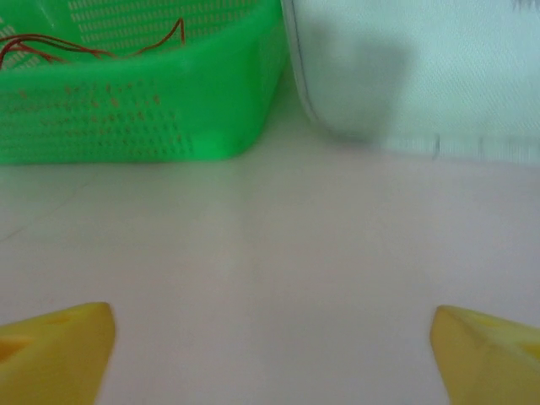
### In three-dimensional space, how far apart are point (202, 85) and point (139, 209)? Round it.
Roughly 0.10 m in a straight line.

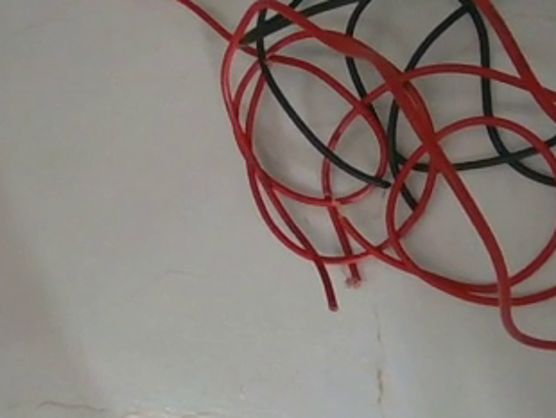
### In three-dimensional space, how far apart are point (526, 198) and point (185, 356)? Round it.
Roughly 0.16 m in a straight line.

